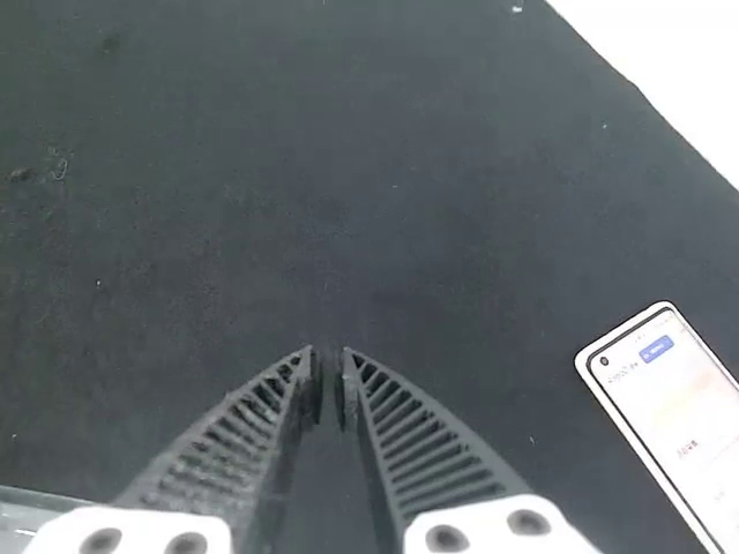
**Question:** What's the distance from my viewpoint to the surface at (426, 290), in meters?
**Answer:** Around 0.289m.

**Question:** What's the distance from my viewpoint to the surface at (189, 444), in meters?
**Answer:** Around 0.095m.

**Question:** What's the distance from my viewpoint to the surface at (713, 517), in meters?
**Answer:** Around 0.260m.

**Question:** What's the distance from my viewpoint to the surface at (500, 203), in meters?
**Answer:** Around 0.320m.

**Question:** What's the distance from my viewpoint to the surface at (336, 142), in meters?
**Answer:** Around 0.322m.

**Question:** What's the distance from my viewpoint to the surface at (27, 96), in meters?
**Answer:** Around 0.305m.

